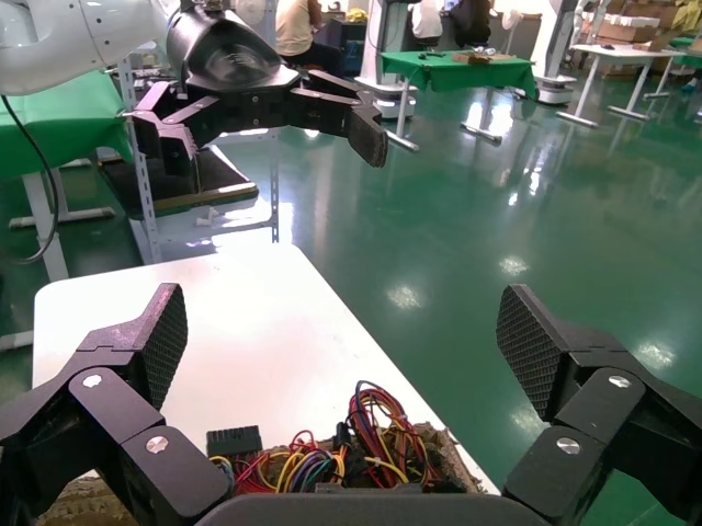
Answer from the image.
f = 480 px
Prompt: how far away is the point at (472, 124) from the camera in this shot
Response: Somewhere near 4.242 meters.

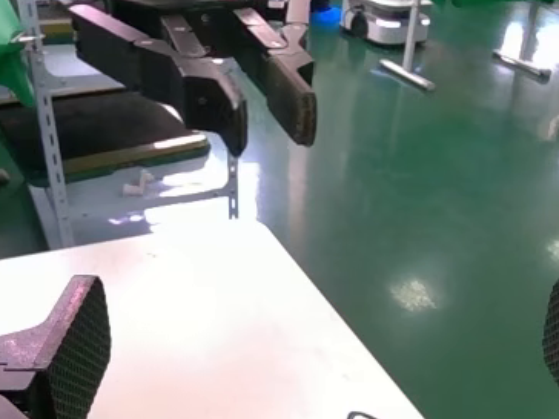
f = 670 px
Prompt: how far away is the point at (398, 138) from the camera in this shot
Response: Somewhere near 3.175 meters.

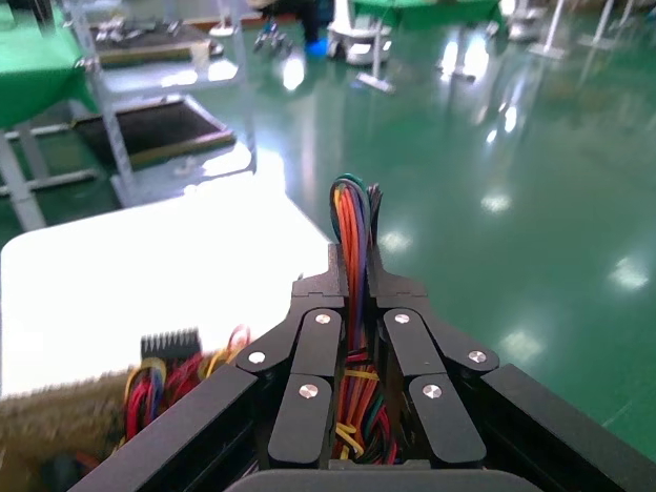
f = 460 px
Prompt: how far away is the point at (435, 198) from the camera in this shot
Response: Somewhere near 2.360 meters.

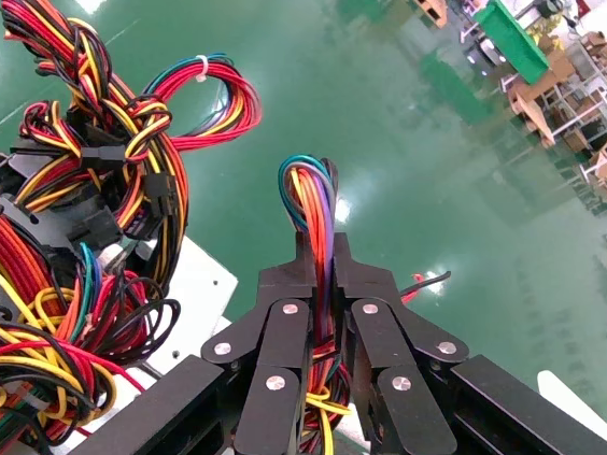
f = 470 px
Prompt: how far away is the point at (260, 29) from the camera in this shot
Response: Somewhere near 2.549 meters.

